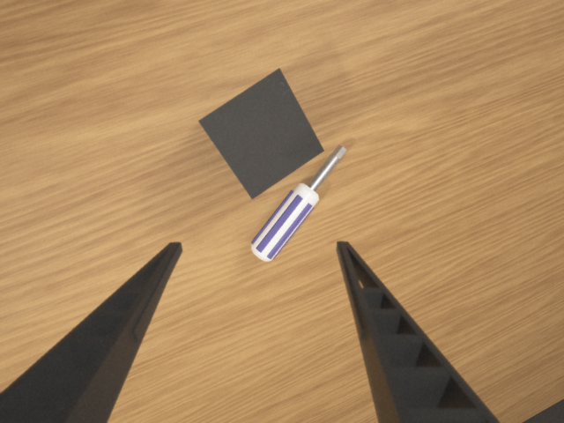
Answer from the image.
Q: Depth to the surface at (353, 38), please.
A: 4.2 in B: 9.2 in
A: B: 9.2 in
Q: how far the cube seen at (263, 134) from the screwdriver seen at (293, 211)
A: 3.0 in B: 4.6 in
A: A: 3.0 in
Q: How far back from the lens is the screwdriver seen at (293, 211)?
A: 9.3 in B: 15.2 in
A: A: 9.3 in
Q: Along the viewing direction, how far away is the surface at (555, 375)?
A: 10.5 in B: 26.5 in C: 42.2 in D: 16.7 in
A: D: 16.7 in
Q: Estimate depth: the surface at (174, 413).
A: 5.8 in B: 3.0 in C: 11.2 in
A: C: 11.2 in
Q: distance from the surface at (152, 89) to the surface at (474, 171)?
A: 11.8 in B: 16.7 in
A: A: 11.8 in
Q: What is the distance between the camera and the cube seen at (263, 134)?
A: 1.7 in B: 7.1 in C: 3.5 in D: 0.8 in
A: B: 7.1 in
